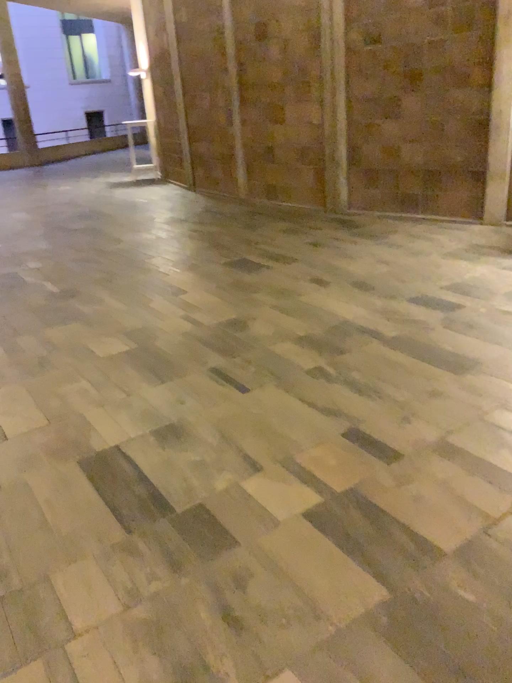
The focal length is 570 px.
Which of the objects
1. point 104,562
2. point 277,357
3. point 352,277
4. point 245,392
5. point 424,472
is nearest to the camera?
point 104,562

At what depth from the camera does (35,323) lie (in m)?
4.19

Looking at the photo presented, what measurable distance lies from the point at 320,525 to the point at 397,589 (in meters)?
0.36

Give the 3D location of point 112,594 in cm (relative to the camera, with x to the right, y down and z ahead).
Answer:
(-45, 82, 178)

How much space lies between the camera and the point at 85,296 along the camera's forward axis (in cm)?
467

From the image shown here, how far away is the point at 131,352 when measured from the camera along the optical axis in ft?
11.7

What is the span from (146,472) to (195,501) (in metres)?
0.30

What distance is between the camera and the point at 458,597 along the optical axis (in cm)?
167

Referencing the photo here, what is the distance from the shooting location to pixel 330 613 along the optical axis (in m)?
1.65

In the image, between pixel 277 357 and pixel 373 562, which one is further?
pixel 277 357

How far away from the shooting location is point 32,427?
2.78 metres

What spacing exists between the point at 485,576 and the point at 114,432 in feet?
5.53

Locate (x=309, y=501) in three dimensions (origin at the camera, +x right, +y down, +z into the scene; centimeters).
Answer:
(20, 62, 211)

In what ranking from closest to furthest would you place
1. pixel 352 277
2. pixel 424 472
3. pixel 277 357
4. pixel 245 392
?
pixel 424 472 → pixel 245 392 → pixel 277 357 → pixel 352 277

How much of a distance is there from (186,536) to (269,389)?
1099 millimetres

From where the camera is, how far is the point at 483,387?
283cm

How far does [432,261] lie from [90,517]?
3.65m

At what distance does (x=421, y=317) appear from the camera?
372cm

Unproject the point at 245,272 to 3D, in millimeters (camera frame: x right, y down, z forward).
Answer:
(-82, -534, 4898)

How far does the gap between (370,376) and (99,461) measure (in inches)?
57.0

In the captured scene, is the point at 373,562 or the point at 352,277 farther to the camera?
the point at 352,277

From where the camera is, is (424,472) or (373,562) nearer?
(373,562)

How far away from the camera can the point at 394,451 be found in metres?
2.37
